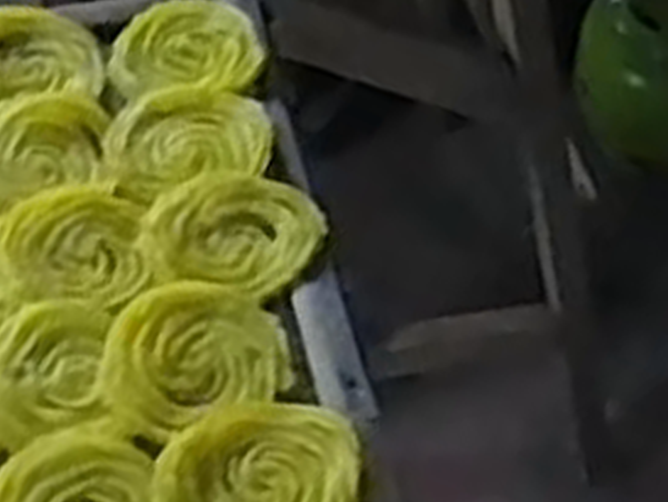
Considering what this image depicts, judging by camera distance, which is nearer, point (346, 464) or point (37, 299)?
point (346, 464)

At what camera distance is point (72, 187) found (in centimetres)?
72.5

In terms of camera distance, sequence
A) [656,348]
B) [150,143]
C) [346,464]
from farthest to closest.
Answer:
[656,348]
[150,143]
[346,464]

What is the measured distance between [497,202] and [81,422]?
1.248 m

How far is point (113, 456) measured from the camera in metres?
0.629

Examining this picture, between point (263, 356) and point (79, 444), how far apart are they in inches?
3.33

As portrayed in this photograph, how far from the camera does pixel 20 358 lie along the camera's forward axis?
0.663 metres

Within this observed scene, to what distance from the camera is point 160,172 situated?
0.744 metres

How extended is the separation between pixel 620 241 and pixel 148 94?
3.661ft

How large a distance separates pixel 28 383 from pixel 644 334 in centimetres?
121.4

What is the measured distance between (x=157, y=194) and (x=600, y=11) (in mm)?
1319

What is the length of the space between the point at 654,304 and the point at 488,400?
0.268m

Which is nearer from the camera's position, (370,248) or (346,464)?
(346,464)

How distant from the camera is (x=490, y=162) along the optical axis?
180.8 centimetres

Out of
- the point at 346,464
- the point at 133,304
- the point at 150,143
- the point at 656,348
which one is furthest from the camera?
the point at 656,348

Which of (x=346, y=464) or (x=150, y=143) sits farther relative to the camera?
(x=150, y=143)

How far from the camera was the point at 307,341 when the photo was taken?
2.221 feet

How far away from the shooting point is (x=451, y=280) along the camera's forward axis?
1.945 m

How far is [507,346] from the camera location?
1.585 meters

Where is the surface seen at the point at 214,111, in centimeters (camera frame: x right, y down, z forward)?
(-5.7, -6.6, 76.3)

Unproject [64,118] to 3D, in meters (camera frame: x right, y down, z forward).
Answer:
(-0.126, -0.062, 0.760)

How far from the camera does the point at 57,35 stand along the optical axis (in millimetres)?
801

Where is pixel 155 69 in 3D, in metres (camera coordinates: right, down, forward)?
(-0.088, -0.089, 0.794)
